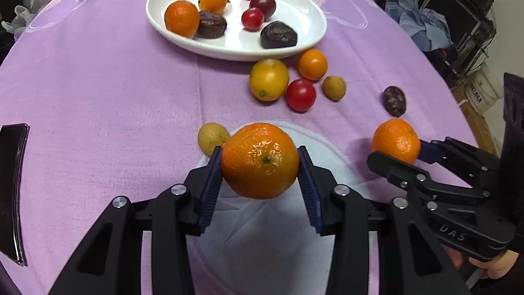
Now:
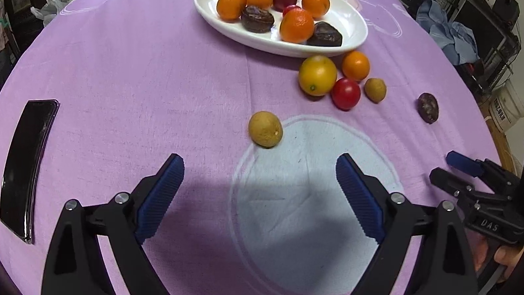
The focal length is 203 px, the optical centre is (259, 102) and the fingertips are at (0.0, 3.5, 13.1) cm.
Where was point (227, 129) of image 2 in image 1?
[179, 142]
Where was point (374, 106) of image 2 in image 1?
[334, 105]
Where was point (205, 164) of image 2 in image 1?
[160, 178]
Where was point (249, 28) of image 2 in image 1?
[202, 34]
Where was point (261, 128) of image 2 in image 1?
[208, 141]
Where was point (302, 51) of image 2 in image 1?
[253, 56]
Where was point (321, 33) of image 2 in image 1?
[274, 34]
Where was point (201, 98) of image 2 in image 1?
[154, 112]
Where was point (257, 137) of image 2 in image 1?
[205, 149]
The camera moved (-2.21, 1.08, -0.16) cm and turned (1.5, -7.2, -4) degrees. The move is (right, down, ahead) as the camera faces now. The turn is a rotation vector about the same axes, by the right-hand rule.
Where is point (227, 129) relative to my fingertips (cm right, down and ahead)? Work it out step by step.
In image 1: (179, 142)
Lens distortion: too large to triangulate
Depth by eye ~ 16.3 cm
Right of the camera = (x - centre x) * depth / focal length = (227 - 259) * 16.3 / 203 = -2.6 cm
Down from the camera = (y - centre y) * depth / focal length = (129 - 102) * 16.3 / 203 = 2.2 cm
Offset = (right, down, depth) - fingertips = (-2.6, 2.2, 16.3) - (0.0, 3.5, 13.1) = (-2.6, -1.3, 3.2) cm
If I closed now, would that point be between the fingertips? no
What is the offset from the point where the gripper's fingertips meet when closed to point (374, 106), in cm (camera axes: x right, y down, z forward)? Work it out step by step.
In image 1: (334, 105)
Lens distortion: noticeable, but triangulation still works here
With the camera's turn undone = (334, 105) rotated by (-1.5, 7.2, 4) degrees = (364, 117)
Disparity in y = 117 - 106 = 11 px
Pixels from centre = 117 - 102 = 15 px
Depth = (focal length * move down - pixels from centre * move ahead) / disparity = (203 * 1.08 - 15 * (-0.16)) / 11 = (219.24 - (-2.4)) / 11 = 221.64 / 11 = 20.1 cm
Right of the camera ~ 12.9 cm
Down from the camera ~ 0.5 cm
Offset = (right, down, depth) - fingertips = (12.9, 0.5, 20.1) - (0.0, 3.5, 13.1) = (12.9, -3.0, 7.0) cm
If I closed now, would that point be between the fingertips? no
